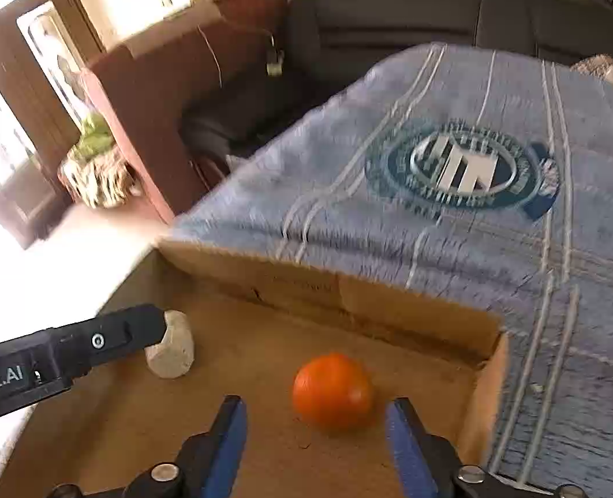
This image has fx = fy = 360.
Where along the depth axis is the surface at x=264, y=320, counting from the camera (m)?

Around 0.189 m

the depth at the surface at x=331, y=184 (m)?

Around 0.266 m

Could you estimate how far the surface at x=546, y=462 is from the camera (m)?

Around 0.103 m

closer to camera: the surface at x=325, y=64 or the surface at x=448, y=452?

The surface at x=448, y=452

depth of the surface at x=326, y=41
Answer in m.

Around 1.258 m

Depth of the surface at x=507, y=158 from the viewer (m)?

Around 0.246 m

